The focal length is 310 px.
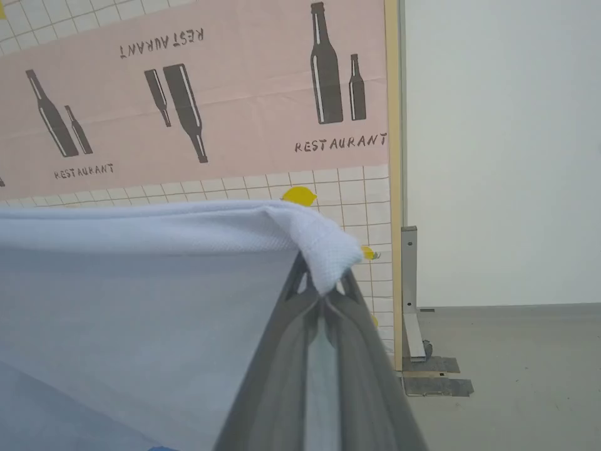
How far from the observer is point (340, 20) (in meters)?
0.488

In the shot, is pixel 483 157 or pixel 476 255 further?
pixel 476 255

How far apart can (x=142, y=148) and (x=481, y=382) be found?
39.00 inches

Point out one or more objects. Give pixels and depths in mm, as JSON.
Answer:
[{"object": "light wooden post", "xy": [394, 157], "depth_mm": 580}, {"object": "plain white wall", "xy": [536, 157], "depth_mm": 682}, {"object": "flat screen", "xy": [160, 94], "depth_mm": 602}]

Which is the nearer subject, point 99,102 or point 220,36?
point 220,36

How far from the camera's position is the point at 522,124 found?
657 millimetres

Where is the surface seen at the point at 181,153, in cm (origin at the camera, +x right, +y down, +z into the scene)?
(-25.0, -15.2, 65.7)

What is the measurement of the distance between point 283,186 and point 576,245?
0.774 meters

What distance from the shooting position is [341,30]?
1.620 ft

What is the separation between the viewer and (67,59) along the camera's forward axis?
0.601 m

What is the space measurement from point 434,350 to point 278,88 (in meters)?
0.809

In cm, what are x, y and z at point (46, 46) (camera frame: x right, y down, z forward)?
(-50.0, -35.2, 59.7)

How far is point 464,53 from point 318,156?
37.3 cm

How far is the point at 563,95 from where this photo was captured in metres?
0.614

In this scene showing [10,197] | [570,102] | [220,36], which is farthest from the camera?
[10,197]

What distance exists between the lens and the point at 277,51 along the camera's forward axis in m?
0.527

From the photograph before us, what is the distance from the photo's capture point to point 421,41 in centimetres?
62.1

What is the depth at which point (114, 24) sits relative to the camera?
1.814ft
